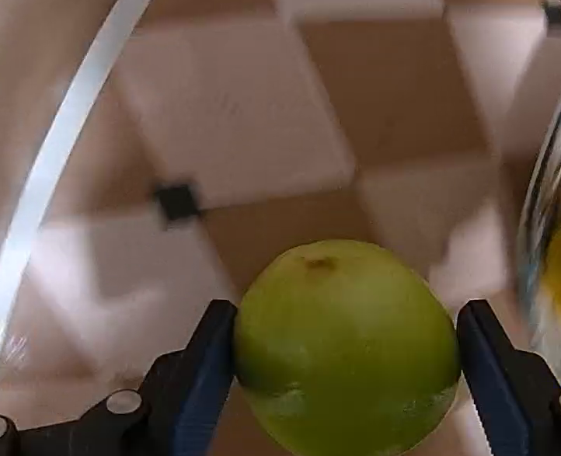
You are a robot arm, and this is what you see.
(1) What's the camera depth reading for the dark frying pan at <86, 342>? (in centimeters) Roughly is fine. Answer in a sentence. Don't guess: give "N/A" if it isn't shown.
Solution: N/A
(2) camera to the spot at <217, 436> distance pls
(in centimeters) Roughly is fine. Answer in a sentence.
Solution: The z-distance from the camera to the spot at <217, 436> is 15 cm.
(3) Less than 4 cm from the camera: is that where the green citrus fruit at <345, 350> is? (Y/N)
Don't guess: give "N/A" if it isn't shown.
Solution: N
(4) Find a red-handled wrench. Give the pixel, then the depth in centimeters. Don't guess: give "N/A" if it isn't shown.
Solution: N/A
